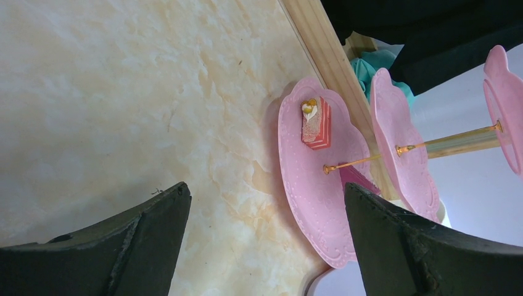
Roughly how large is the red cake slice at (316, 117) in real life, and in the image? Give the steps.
Real size ~ 6.8 cm
Edge pixels: (316, 98), (316, 149)
Size in pixels = 149 - 98 = 51 px
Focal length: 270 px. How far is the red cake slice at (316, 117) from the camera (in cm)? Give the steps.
Distance = focal length * real size / size in pixels = 270 * 6.8 / 51 = 36.0 cm
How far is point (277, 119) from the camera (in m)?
0.327
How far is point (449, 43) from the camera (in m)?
0.391
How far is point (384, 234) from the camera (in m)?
0.092
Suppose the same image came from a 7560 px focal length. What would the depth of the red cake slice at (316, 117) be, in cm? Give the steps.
Distance = focal length * real size / size in pixels = 7560 * 6.8 / 51 = 1008.0 cm
